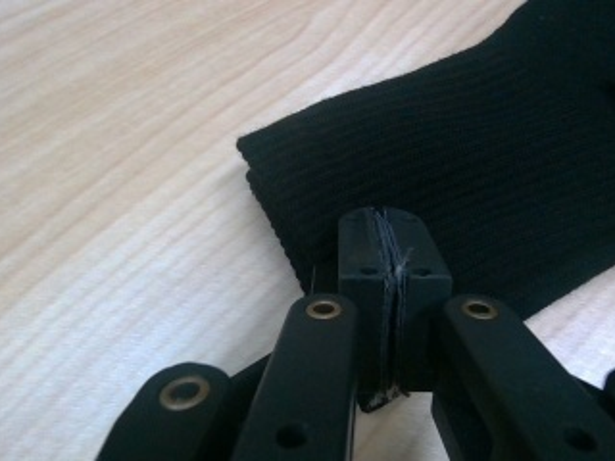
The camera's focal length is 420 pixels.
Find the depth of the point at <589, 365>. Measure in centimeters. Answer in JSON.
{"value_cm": 10.4}
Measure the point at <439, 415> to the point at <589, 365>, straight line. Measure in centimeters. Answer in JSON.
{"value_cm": 5.7}
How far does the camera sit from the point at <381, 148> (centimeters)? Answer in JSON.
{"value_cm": 10.8}
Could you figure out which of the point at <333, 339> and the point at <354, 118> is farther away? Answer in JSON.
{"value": "point at <354, 118>"}
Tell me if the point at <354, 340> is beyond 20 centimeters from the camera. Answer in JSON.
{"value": false}
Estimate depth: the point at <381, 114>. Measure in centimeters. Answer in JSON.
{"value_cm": 11.6}
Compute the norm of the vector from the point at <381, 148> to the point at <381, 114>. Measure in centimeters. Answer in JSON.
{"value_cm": 1.4}
